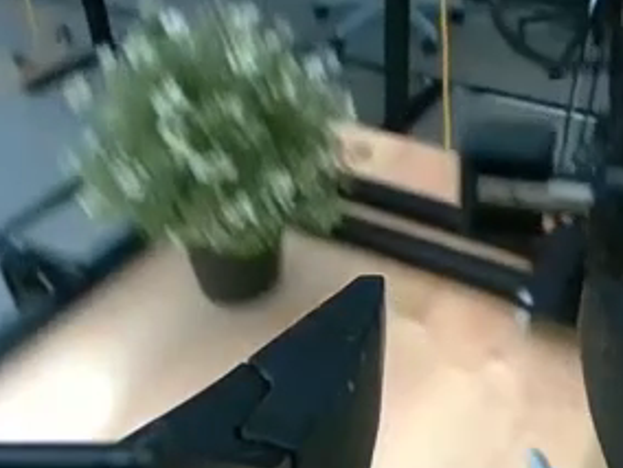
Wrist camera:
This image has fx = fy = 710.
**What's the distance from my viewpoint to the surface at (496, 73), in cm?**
278.4

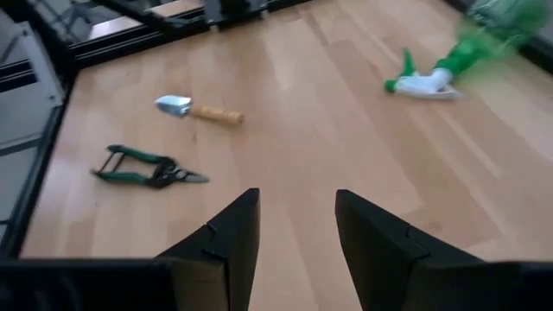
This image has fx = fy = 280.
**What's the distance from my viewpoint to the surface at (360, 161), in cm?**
33.1

